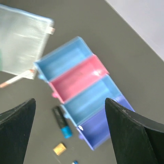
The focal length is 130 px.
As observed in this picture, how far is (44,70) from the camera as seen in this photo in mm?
465

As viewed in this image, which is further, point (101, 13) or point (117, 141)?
point (101, 13)

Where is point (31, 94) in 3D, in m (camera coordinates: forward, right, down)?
(0.445, -0.174, 0.042)

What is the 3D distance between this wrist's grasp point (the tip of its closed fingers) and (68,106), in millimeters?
309

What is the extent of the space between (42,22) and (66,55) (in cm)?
16.1

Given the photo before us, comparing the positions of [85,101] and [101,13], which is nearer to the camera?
[85,101]

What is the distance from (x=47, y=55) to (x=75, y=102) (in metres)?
0.196

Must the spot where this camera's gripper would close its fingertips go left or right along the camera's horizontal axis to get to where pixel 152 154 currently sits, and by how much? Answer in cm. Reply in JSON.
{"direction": "right", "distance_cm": 4.7}

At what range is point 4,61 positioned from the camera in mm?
454

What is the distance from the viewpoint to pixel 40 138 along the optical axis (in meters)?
0.423

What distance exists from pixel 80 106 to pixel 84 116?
0.037 m

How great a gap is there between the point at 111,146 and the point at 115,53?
330 mm

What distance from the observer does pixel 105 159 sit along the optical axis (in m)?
0.438

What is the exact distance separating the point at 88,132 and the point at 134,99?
0.659 ft

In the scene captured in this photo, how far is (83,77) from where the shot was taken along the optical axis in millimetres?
477

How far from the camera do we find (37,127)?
0.428m

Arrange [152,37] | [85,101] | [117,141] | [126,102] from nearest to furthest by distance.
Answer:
1. [117,141]
2. [126,102]
3. [85,101]
4. [152,37]

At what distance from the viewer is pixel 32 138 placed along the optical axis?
1.377 ft

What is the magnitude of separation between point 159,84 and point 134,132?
50.1 cm

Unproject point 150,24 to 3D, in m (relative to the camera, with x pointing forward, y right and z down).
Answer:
(0.472, 0.233, -0.198)

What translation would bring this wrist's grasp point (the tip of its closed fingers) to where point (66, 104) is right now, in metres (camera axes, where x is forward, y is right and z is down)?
(0.302, -0.038, 0.053)

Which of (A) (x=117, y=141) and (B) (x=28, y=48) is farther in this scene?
(B) (x=28, y=48)

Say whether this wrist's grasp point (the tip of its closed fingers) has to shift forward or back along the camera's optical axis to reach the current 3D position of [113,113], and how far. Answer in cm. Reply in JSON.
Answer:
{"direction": "back", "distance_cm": 2.6}

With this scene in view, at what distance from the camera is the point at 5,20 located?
48.1 centimetres

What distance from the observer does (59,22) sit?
1.666ft

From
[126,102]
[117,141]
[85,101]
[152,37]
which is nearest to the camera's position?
[117,141]

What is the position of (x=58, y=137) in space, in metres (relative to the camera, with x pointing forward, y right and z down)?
(0.431, -0.077, 0.183)
